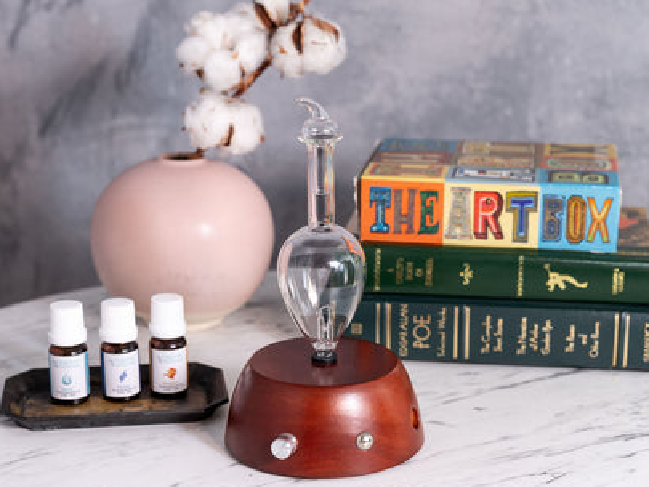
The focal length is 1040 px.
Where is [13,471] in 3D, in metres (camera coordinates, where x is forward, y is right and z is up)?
(0.86, -0.26, -0.19)

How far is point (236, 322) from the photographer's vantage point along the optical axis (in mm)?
1226

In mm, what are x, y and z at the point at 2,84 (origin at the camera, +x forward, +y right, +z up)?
(1486, -458, 227)

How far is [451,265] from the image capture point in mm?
1082

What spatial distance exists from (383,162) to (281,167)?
0.33m

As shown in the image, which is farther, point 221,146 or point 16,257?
point 16,257

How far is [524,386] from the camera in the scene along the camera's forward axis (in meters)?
1.03

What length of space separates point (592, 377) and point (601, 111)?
44cm

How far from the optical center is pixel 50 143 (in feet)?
4.92

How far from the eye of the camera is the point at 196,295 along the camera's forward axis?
3.78 feet

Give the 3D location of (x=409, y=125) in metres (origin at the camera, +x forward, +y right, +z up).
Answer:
(1.41, 0.11, 0.16)

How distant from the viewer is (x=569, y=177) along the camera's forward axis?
1098 mm

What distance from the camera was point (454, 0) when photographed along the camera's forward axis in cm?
135

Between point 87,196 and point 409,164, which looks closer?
point 409,164

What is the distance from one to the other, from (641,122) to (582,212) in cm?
34

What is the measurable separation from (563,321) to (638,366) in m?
0.09

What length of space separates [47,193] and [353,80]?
48 centimetres

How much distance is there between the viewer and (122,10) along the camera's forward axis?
1.44 meters

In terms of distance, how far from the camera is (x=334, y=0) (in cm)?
138

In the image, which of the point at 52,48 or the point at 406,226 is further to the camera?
the point at 52,48

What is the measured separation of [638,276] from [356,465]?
1.26 feet
